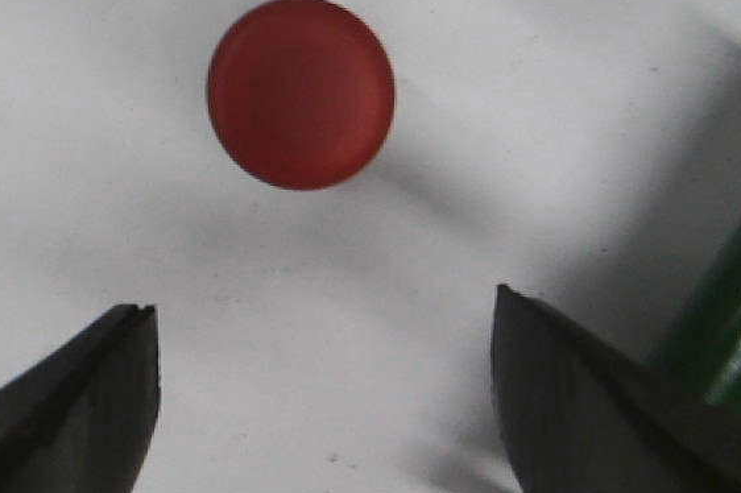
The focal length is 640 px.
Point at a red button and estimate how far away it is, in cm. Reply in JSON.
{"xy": [301, 75], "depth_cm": 12.9}
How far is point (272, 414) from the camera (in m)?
0.23
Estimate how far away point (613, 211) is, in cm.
21.8
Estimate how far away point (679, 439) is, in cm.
7.1
